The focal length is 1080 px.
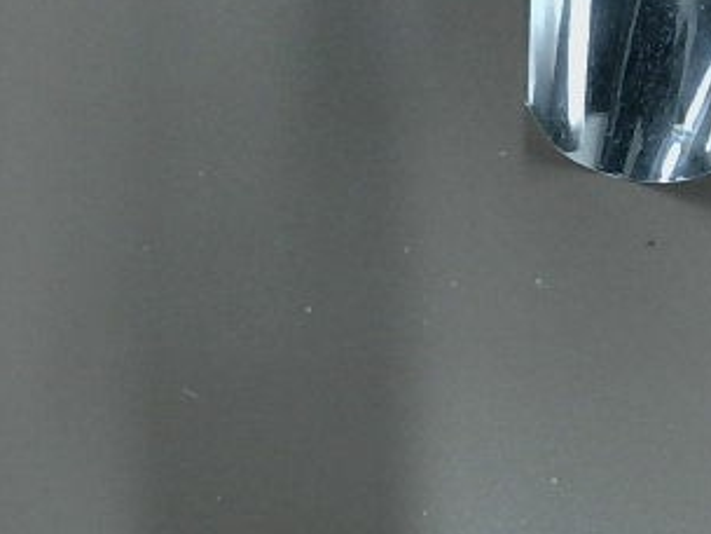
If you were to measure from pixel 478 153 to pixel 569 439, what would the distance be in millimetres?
97

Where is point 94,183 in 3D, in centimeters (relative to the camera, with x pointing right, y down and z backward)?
(-8.6, -2.8, -36.4)

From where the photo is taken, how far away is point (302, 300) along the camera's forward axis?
356 mm

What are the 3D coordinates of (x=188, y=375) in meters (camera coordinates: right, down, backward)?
(-0.054, 0.035, -0.361)

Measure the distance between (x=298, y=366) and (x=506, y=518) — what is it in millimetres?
83

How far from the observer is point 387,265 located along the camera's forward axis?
352mm

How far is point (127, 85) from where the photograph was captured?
362 mm

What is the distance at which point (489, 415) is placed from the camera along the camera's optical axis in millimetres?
349

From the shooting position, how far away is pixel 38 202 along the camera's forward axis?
1.204ft

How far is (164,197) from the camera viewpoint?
0.361 m

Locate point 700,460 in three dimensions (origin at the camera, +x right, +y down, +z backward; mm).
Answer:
(110, 62, -340)

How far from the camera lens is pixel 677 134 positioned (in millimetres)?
323

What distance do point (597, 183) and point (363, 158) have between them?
7.6 cm

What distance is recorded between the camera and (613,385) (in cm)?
34.3

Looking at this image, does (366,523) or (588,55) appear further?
(366,523)

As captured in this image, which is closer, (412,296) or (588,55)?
(588,55)

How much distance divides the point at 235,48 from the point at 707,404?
7.55 inches

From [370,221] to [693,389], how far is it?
0.384 feet

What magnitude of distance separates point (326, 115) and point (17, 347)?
0.128 meters

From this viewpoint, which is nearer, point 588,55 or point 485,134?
point 588,55

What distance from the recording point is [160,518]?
36.3cm
